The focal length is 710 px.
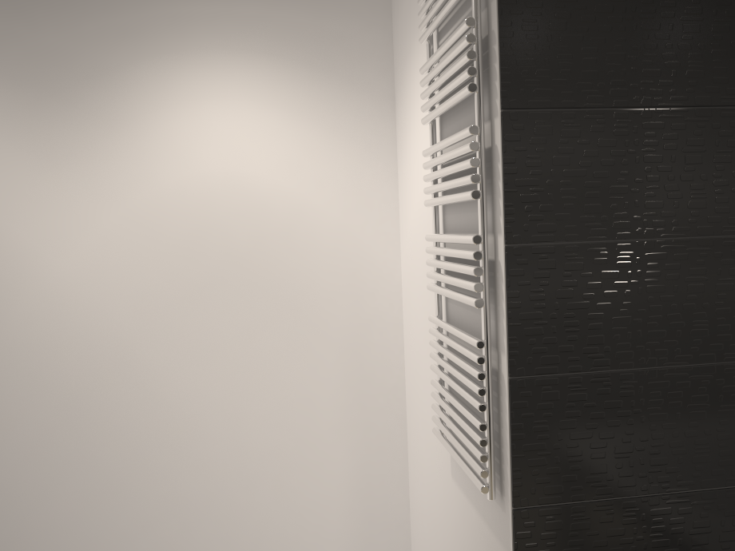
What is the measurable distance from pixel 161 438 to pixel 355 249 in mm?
976

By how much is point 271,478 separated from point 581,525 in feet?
4.57

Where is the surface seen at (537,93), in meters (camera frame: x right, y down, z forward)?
(0.35, -0.38, 1.46)

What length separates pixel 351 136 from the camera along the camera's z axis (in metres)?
2.60

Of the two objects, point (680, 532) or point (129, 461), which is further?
point (129, 461)

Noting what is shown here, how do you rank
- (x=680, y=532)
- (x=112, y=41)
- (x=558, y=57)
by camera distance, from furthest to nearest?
(x=112, y=41) → (x=680, y=532) → (x=558, y=57)

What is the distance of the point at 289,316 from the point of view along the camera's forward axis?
103 inches

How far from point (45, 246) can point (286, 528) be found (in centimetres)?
134

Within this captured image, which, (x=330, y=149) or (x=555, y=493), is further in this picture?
(x=330, y=149)

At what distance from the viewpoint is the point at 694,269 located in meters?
1.53

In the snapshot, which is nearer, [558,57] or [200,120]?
[558,57]

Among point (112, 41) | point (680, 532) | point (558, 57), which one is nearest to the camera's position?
point (558, 57)

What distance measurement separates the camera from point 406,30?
2356 mm

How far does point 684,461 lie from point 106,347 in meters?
1.90

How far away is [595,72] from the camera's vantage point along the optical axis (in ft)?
4.83

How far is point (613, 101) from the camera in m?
1.48

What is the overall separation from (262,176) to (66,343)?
905mm

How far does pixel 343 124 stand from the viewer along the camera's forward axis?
259 cm

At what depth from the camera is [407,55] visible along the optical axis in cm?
236

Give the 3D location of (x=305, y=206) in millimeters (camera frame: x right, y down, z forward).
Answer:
(-227, -254, 2593)

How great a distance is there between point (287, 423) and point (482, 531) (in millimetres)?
1070

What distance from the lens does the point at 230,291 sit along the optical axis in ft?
8.45

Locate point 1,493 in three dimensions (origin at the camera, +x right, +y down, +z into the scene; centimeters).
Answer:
(-128, 77, 251)
